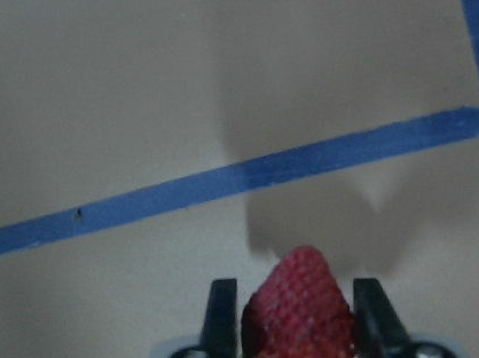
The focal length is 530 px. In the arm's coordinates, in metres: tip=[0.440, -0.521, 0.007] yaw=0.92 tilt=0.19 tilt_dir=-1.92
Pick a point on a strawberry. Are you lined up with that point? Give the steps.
Strawberry: at (297, 319)
Spot straight below the gripper: (295, 312)
Gap right in the image ≈ 0.003 m
Gap up in the image ≈ 0.011 m
Image right, in the arm's axes = (cos(yaw), sin(yaw)) = (cos(0.92), sin(0.92)) = (0.606, 0.796)
Image up, in the arm's axes = (-sin(yaw), cos(yaw)) = (-0.796, 0.606)
Move = gap right × image right + gap up × image up = 0.003 × (0.606, 0.796) + 0.011 × (-0.796, 0.606) = (-0.007, 0.009) m
New position = tip + move = (0.440, -0.521) + (-0.007, 0.009) = (0.433, -0.512) m
Distance to move = √((-0.007)² + 0.009²) = 0.011 m
Lined up (within 0.02 m)? 0.011 < 0.02, so yes
